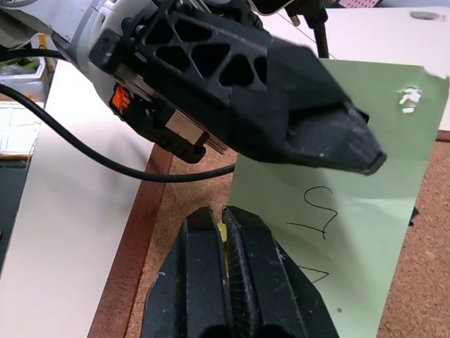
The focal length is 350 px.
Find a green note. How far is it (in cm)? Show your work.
Position in the image: (347, 241)
Edge pixels: (239, 165), (409, 215)
Size in the image = sqrt((409 - 239)^2 + (215 - 165)^2) = 177 px
Real size: about 5.5 cm
Depth = focal length * real size / size in the image = 350 * 5.5 / 177 = 10.9 cm
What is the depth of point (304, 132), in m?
0.078
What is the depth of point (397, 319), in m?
0.181
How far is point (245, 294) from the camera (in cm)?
6.5
